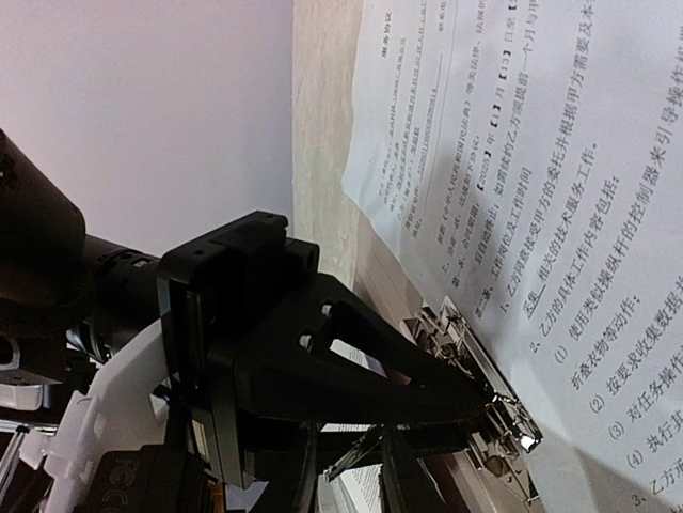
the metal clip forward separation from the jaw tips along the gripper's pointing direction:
1cm
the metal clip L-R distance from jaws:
Right: 6cm
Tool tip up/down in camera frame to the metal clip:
Down
